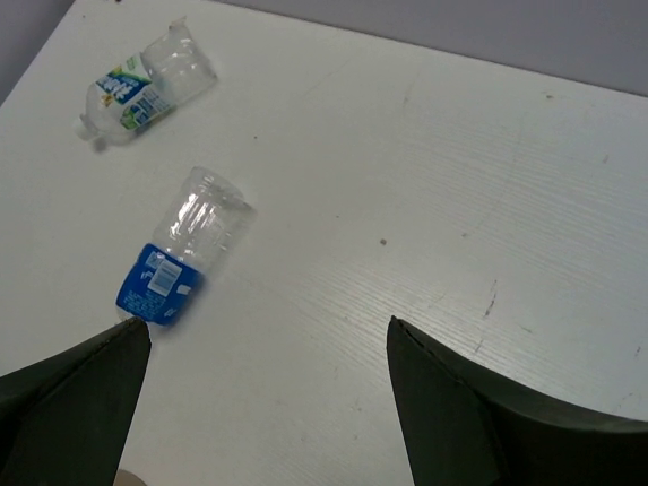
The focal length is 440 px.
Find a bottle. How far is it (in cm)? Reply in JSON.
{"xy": [171, 72], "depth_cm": 54.3}
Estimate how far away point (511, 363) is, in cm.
35.7
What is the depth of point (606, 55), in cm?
37.3
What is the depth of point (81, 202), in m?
0.599
